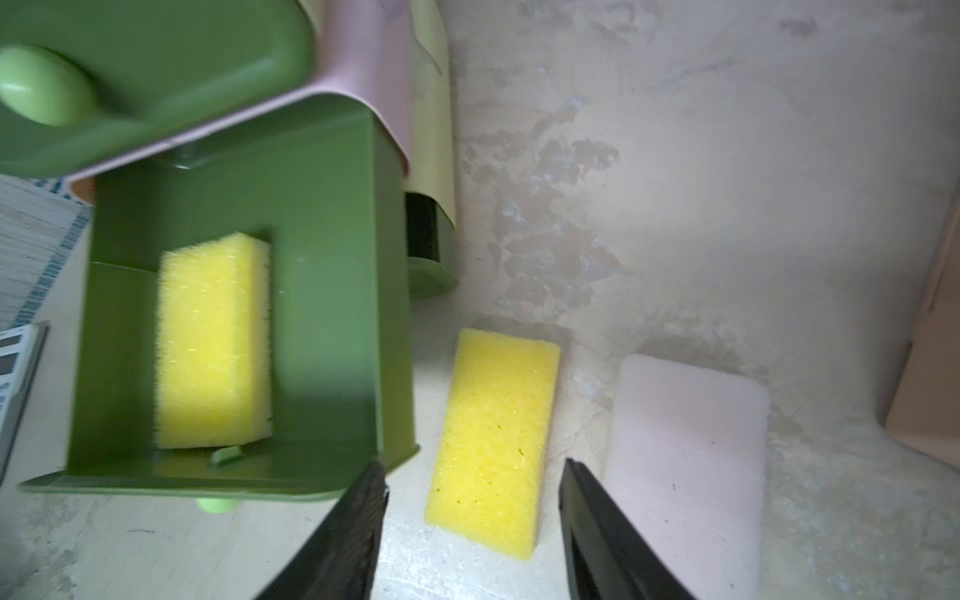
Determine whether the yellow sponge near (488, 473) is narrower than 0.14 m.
yes

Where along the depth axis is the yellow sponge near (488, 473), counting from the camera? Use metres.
0.209 m

